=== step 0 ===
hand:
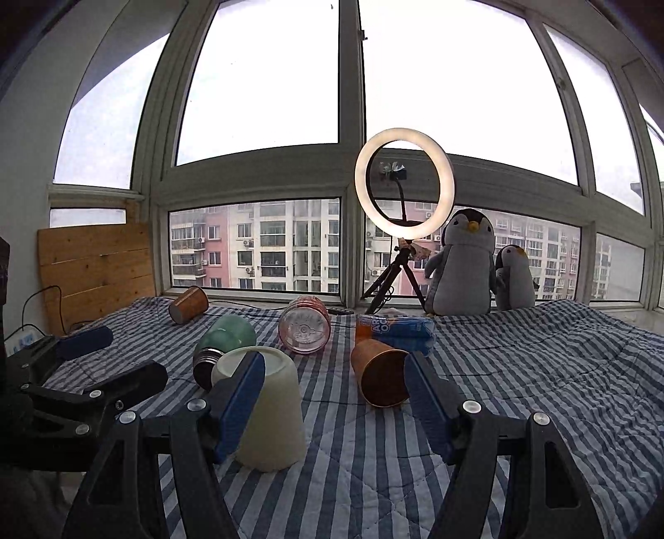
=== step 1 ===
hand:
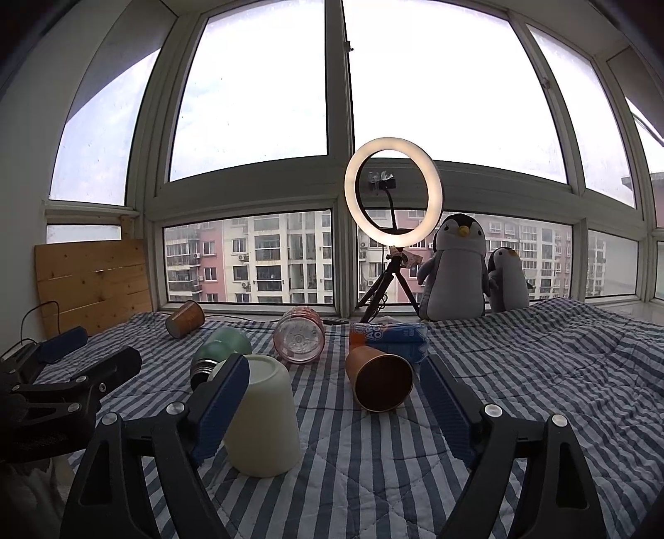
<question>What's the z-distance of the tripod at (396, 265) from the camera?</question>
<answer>60.5 centimetres</answer>
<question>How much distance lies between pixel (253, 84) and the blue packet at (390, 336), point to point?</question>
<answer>89.5 centimetres</answer>
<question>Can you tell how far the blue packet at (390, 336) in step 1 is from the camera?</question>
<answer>37.8 centimetres</answer>
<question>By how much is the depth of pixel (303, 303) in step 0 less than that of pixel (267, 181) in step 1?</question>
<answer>26.0 centimetres</answer>
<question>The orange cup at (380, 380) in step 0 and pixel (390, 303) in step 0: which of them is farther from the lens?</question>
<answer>pixel (390, 303) in step 0</answer>
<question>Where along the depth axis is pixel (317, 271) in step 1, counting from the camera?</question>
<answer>76.7 centimetres</answer>
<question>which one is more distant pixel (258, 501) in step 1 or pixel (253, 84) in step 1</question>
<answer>pixel (253, 84) in step 1</answer>
